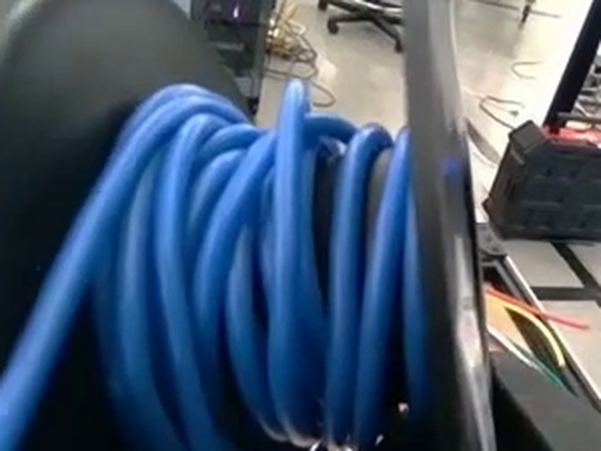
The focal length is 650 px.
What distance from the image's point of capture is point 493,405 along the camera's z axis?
83 millimetres

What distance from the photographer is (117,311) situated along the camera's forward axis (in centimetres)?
8.0

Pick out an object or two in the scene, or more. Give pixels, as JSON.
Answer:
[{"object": "black round spool", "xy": [29, 179]}]

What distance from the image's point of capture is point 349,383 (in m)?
0.076

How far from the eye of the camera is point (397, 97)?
3.089 m

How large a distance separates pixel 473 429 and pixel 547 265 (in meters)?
2.202

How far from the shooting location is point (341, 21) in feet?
12.172

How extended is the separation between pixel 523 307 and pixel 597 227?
1.882 metres

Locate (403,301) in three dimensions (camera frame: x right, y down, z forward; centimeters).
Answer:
(1.2, 0.9, 7.5)

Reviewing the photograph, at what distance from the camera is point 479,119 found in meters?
2.979

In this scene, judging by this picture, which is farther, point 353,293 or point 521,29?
point 521,29

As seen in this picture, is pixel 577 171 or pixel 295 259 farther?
pixel 577 171

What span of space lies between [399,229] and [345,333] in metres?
0.014

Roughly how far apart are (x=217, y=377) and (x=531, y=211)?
2199 mm

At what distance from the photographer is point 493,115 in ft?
9.995

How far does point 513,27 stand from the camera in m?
4.339

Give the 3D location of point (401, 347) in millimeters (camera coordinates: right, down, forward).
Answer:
(12, 15, 75)
